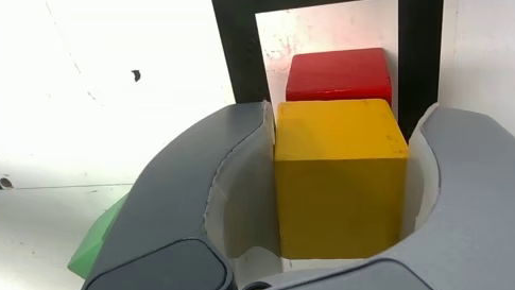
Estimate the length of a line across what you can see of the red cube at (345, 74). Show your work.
Real size ≈ 4.1 cm
Endpoints: (289, 73), (390, 76)
Size in pixels = √((390 − 289)² + (76 − 73)²) = 101 px
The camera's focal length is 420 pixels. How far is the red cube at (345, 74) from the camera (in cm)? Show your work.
Depth = focal length × real size / size in pixels = 420 × 4.1 / 101 = 17.0 cm
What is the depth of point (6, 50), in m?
0.210
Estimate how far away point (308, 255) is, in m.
0.131
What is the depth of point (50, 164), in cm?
25.1
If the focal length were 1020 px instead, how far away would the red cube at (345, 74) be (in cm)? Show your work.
Depth = focal length × real size / size in pixels = 1020 × 4.1 / 101 = 41.4 cm
